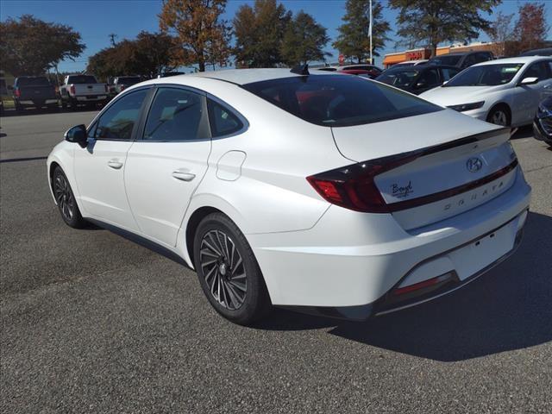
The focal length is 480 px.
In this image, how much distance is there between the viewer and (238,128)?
298 cm

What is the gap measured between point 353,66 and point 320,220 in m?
25.1

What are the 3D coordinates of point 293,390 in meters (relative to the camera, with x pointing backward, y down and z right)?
(-2.47, 0.94, 0.09)

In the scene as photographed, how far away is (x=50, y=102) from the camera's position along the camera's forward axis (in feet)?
90.1

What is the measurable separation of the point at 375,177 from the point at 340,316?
75 cm

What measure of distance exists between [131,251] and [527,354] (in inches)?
134

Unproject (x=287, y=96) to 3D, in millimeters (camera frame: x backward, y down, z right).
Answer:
(-3135, -719, 76)

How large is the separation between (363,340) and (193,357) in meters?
1.01

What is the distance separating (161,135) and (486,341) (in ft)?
8.42

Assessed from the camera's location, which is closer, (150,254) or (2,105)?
(150,254)

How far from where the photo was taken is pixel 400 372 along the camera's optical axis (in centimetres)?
254

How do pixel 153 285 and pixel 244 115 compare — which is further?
pixel 153 285

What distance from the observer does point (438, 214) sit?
2506 millimetres

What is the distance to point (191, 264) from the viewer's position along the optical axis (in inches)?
133

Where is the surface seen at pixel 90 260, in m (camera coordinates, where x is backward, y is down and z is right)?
(-4.40, 0.49, -1.69)

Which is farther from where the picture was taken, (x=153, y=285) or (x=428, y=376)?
(x=153, y=285)

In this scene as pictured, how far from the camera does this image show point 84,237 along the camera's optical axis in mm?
5023

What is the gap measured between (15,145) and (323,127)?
12.9 meters

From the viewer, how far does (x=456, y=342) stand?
2750 millimetres

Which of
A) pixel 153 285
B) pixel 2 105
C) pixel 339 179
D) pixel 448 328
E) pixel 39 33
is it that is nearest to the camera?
pixel 339 179

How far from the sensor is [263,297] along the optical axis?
2.84 meters

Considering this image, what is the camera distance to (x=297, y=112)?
291 centimetres

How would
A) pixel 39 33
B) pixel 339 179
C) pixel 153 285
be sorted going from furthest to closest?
pixel 39 33
pixel 153 285
pixel 339 179
